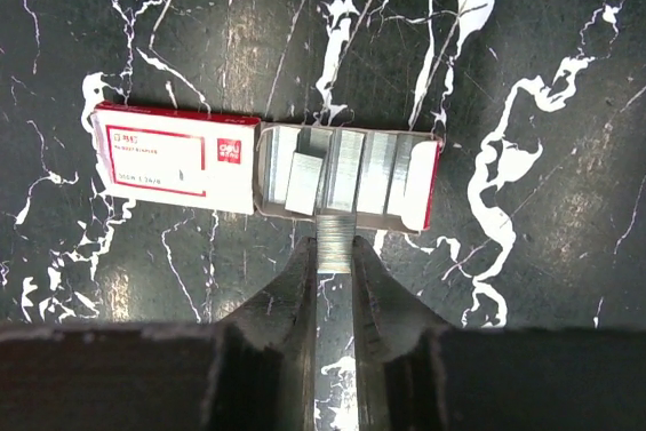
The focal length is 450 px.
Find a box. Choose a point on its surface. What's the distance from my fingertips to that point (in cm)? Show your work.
Where the fingertips would meet: at (337, 251), depth ≈ 14.9 cm
Box: at (240, 165), depth ≈ 18.1 cm
Forward = object depth - fingertip depth = 18.1 - 14.9 = 3.2 cm
Right of the fingertips ≈ -4.0 cm
Down from the fingertips ≈ -3.1 cm
Distance = sqrt(forward^2 + right^2 + down^2) = sqrt(3.2^2 + (-4.0)^2 + (-3.1)^2) = 6.0 cm
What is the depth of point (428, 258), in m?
0.198
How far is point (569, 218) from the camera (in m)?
0.182
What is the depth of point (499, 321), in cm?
20.5
